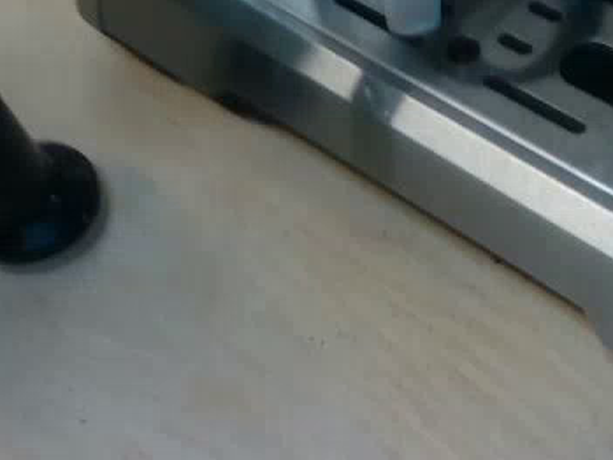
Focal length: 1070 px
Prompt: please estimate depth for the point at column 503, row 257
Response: 33.2 centimetres

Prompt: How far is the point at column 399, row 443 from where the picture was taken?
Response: 32.7 centimetres

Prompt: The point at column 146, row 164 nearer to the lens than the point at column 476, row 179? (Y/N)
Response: N

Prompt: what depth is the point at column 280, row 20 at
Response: 35.7 centimetres

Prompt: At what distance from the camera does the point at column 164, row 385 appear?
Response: 35.1 centimetres

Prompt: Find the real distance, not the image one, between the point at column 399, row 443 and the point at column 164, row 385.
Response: 8.0 centimetres

